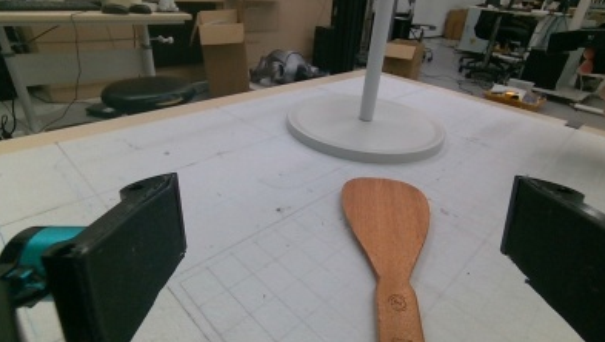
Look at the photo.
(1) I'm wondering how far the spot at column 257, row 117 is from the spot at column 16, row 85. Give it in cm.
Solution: ~174.1 cm
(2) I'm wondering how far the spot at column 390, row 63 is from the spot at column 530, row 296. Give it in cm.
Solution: ~293.3 cm
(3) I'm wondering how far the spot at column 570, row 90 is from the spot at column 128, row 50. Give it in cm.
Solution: ~365.5 cm
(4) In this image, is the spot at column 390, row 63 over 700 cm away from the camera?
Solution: no
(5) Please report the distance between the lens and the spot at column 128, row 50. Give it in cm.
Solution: 182.2 cm or so.
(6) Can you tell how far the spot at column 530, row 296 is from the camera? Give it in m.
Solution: The camera is 0.216 m from the spot at column 530, row 296.
